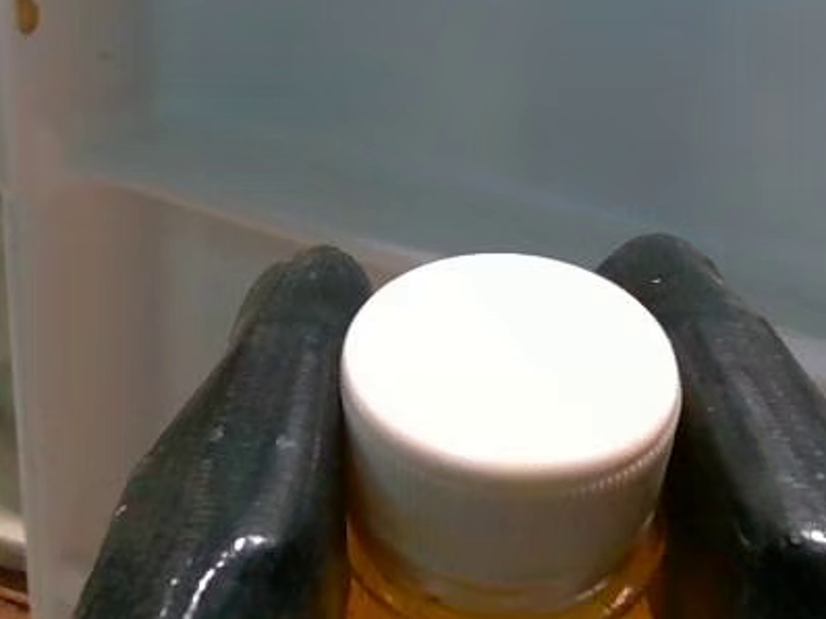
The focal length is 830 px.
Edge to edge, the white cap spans 25 millimetres.
